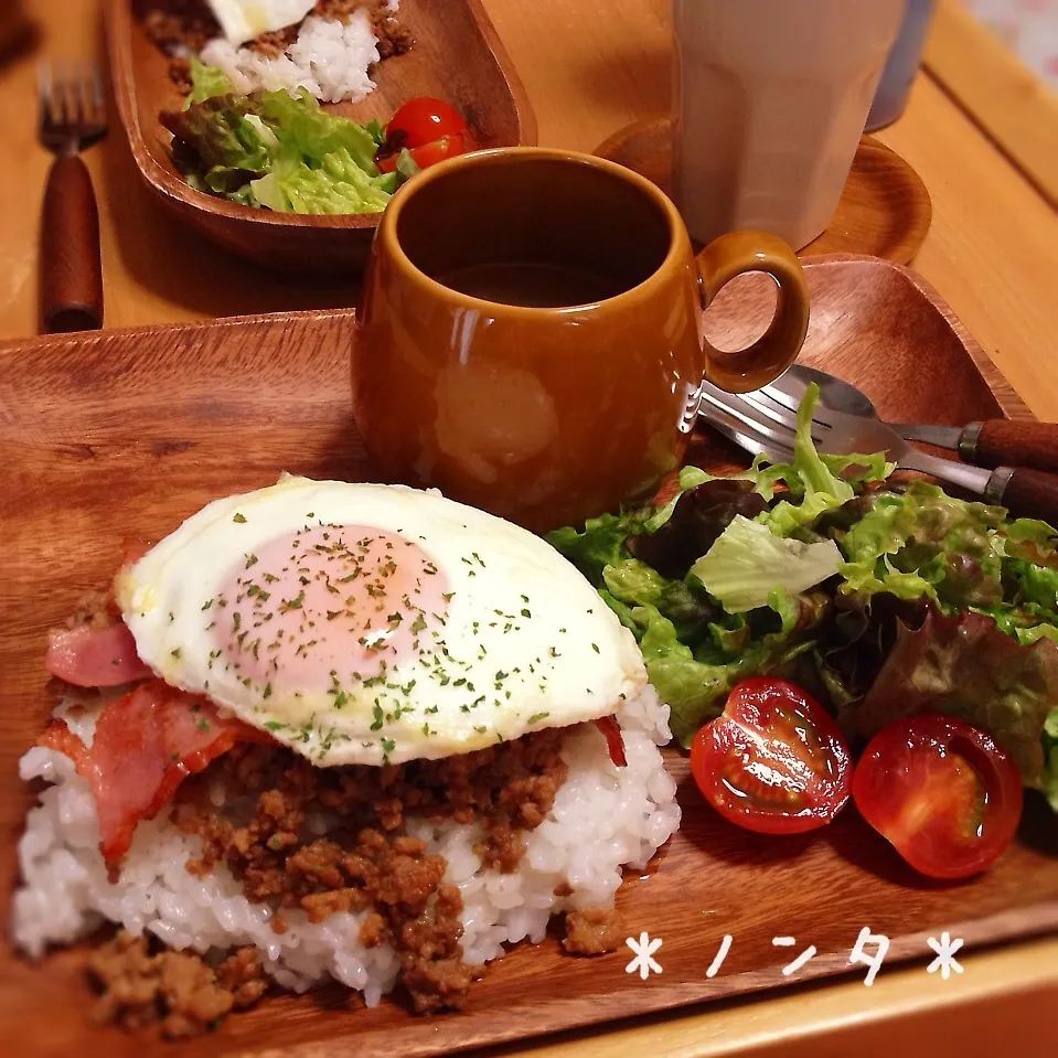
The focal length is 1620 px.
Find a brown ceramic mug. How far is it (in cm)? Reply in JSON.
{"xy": [548, 333], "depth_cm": 41.2}
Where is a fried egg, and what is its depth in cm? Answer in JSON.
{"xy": [376, 622], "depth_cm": 39.6}
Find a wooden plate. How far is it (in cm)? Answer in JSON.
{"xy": [861, 206], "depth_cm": 61.8}
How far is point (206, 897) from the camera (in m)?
0.39
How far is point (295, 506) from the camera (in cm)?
42.4
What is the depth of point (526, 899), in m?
0.40
